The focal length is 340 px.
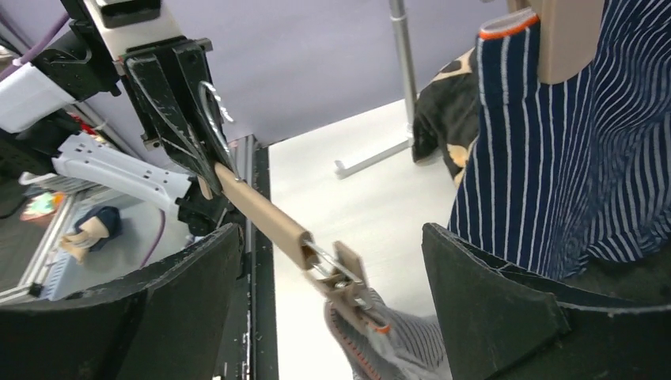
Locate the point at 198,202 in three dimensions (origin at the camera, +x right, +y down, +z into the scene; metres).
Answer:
(-0.226, 0.018, 0.567)

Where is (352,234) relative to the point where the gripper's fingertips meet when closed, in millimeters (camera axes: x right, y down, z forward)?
(34, 60, 458)

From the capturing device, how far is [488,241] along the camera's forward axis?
0.170 m

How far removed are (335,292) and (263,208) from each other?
8.1 centimetres

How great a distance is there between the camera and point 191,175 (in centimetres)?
72.3

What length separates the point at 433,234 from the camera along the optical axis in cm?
13.2

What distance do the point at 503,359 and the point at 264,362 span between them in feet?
1.668

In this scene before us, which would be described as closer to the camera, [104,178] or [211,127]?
[211,127]

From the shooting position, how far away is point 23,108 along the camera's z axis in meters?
0.422

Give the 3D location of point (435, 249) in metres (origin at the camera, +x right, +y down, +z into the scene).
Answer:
(0.038, 0.022, 0.129)

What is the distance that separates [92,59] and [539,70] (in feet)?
1.359

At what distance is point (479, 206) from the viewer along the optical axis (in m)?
0.154

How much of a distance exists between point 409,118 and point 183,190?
16.95 inches

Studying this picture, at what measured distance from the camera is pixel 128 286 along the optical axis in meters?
0.081

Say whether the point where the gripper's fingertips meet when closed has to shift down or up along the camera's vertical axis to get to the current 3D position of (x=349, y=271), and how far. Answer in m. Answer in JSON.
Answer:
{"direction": "down", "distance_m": 0.023}

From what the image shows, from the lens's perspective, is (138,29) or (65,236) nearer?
(138,29)

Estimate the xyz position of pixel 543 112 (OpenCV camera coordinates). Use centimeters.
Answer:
(7.1, -2.7, 11.6)

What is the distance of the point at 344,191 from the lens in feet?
2.216

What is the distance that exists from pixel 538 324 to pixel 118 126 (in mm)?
950

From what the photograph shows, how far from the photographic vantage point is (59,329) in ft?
0.168

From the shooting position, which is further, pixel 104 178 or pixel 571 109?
pixel 104 178

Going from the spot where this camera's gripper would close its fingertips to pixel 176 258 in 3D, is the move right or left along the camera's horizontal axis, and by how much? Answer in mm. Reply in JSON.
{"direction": "left", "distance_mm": 46}

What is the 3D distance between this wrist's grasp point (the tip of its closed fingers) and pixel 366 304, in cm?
4.7

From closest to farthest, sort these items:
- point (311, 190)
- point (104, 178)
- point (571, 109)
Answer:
1. point (571, 109)
2. point (104, 178)
3. point (311, 190)

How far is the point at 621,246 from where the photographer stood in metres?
0.276

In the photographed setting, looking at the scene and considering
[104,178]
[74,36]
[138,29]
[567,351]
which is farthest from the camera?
[104,178]

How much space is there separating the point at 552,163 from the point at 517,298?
0.089m
